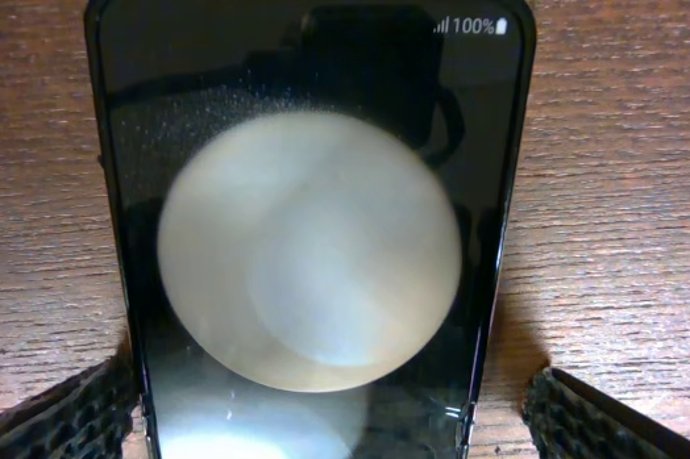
| tool tip to the phone near 416,66 (cm) | 7 |
